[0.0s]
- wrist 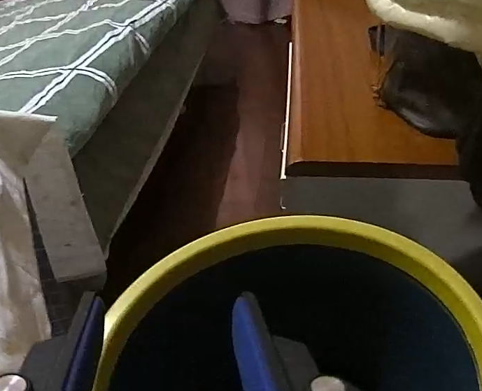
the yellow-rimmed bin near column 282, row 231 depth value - 11.0 inches.
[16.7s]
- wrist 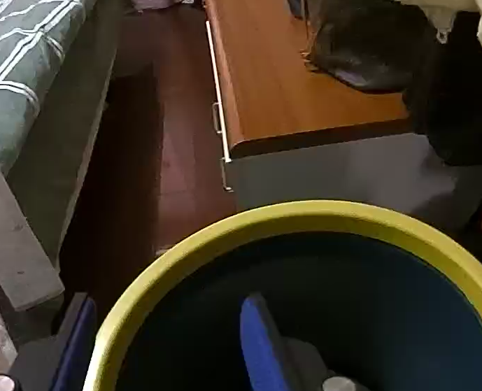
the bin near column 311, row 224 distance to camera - 10.4 inches.
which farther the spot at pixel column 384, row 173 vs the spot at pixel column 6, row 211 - The spot at pixel column 384, row 173.
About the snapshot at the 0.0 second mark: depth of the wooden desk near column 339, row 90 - 27.3 inches.
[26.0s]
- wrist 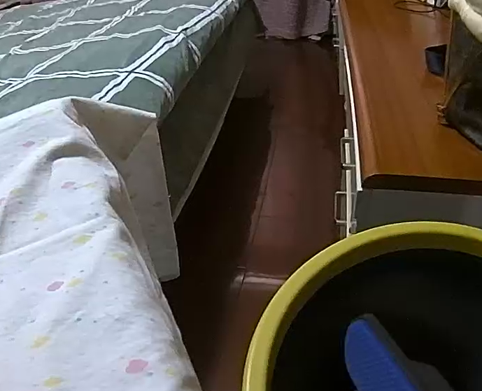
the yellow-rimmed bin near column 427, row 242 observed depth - 11.1 inches.
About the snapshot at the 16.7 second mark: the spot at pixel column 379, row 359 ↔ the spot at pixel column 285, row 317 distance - 3.4 inches.
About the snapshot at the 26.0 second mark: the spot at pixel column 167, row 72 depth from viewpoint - 38.4 inches.
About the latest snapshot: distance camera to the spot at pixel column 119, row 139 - 15.5 inches.
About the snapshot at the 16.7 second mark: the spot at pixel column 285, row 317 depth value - 11.6 inches.
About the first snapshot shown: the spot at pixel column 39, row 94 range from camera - 31.9 inches.
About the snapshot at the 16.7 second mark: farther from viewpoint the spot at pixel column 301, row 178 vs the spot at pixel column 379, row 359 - The spot at pixel column 301, row 178.
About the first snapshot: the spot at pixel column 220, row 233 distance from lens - 10.9 inches.
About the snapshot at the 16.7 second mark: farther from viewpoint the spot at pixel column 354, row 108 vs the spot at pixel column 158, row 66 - The spot at pixel column 158, row 66.
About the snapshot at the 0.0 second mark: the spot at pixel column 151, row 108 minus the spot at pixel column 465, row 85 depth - 27.7 inches.
